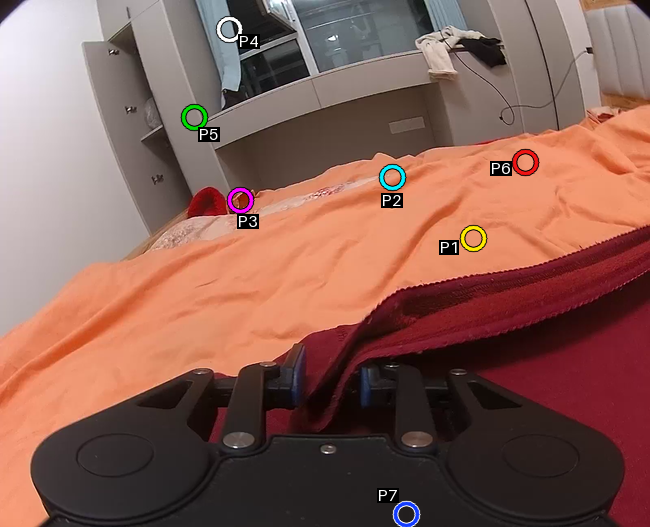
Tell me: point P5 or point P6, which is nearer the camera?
point P6
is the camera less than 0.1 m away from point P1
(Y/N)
N
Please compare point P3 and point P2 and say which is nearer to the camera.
point P2
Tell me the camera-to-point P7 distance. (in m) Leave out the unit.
0.041
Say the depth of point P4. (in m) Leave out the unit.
1.502
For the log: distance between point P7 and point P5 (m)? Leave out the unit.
1.998
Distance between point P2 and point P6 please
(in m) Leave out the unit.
0.248
